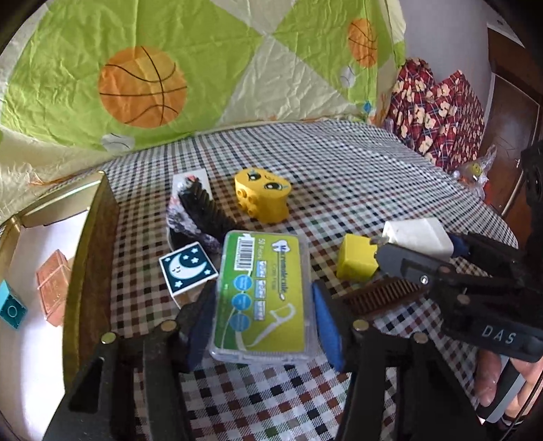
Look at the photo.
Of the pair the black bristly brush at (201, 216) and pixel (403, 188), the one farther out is pixel (403, 188).
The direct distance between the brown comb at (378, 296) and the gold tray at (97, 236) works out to 22.8 centimeters.
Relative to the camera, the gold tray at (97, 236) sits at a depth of 13.5 centimeters.
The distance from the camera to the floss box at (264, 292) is 10.2 centimeters.
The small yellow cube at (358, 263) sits 14.4 centimeters from the camera.
